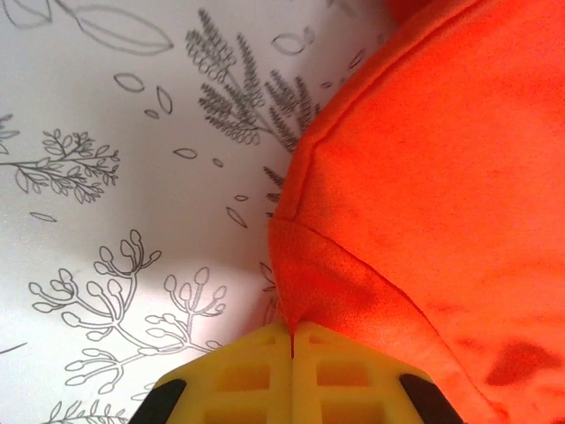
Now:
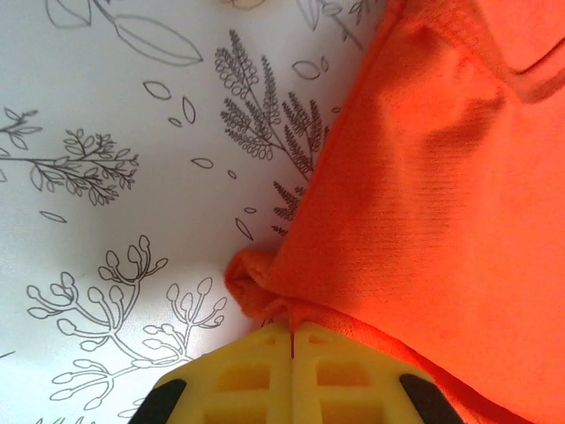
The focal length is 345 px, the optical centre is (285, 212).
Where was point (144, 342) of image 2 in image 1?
[147, 331]
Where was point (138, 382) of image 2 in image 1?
[146, 368]
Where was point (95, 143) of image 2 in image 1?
[74, 142]
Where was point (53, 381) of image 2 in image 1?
[66, 368]
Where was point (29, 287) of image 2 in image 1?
[31, 284]
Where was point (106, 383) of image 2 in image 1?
[116, 370]
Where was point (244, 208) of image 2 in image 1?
[235, 196]
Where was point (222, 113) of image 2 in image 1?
[201, 100]
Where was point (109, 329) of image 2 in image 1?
[111, 320]
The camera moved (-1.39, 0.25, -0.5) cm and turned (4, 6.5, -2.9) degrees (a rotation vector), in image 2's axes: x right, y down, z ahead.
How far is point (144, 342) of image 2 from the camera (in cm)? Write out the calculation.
Same point in image 1: (147, 331)
Lens distortion: small
With the camera's turn undone = (147, 331) rotated by (-4, -6.5, 2.9) degrees = (87, 357)
Shift in x = 87 - 144 = -57 px
Pixels from centre = 87 - 285 = -198 px
Depth = (focal length * move right - pixels from centre * move ahead) / shift = (345 * (-1.39) - (-198) * (-0.5)) / (-57) = (-479.55 - 99) / (-57) = -578.55 / (-57) = 10.1 cm
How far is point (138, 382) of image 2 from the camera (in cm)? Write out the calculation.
Same point in image 1: (146, 368)
Lens distortion: small
With the camera's turn undone = (146, 368) rotated by (-4, -6.5, 2.9) degrees = (83, 399)
Shift in x = 83 - 138 = -55 px
Pixels from centre = 83 - 285 = -202 px
Depth = (focal length * move right - pixels from centre * move ahead) / shift = (345 * (-1.39) - (-202) * (-0.5)) / (-55) = (-479.55 - 101) / (-55) = -580.55 / (-55) = 10.6 cm
